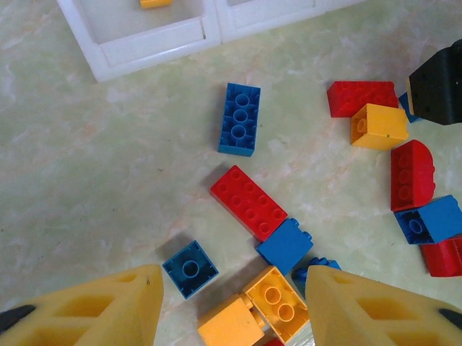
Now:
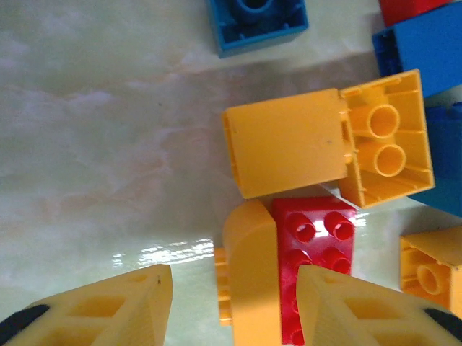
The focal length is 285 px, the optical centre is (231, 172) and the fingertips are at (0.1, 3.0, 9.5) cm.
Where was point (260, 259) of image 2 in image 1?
out of view
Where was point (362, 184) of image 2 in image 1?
[278, 331]
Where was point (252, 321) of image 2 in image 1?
out of view
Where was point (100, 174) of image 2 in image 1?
out of view
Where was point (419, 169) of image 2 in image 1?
[302, 309]
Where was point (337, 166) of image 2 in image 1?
[256, 333]
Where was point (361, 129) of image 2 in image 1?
[263, 304]
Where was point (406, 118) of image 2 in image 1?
[282, 288]
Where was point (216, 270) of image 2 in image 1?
out of view
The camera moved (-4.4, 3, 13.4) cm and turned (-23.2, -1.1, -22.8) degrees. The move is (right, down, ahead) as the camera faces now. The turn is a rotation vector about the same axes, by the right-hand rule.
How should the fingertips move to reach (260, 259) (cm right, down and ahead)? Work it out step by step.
Same point in image 1: out of view, so can't triangulate
Depth by eye ≈ 10.7 cm
Right of the camera = (x - centre x) · depth / focal length = (260 - 231) · 10.7 / 285 = 1.1 cm
Down from the camera = (y - centre y) · depth / focal length = (259 - 172) · 10.7 / 285 = 3.3 cm
Offset = (right, down, depth) - fingertips = (1.1, 3.3, 10.7) - (0.1, 3.0, 9.5) = (1.0, 0.3, 1.2) cm
Between the fingers? maybe
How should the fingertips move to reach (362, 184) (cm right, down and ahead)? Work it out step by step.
Same point in image 1: (278, 331)
Lens distortion: small
Without the rotation = (278, 331) rotated by (23.2, 1.1, 22.8) degrees = (241, 210)
Disparity in x = 241 - 362 = -121 px
Pixels from centre = 241 - 231 = 10 px
Depth = (focal length · move right - pixels from centre · move ahead) / disparity = (285 · (-4.4) - 10 · 13.4) / (-121) = (-1254 - 134) / (-121) = -1388 / (-121) = 11.5 cm
Right of the camera = (x - centre x) · depth / focal length = (362 - 231) · 11.5 / 285 = 5.3 cm
Down from the camera = (y - centre y) · depth / focal length = (184 - 172) · 11.5 / 285 = 0.5 cm
Offset = (right, down, depth) - fingertips = (5.3, 0.5, 11.5) - (0.1, 3.0, 9.5) = (5.2, -2.5, 2.0) cm
Between the fingers? no
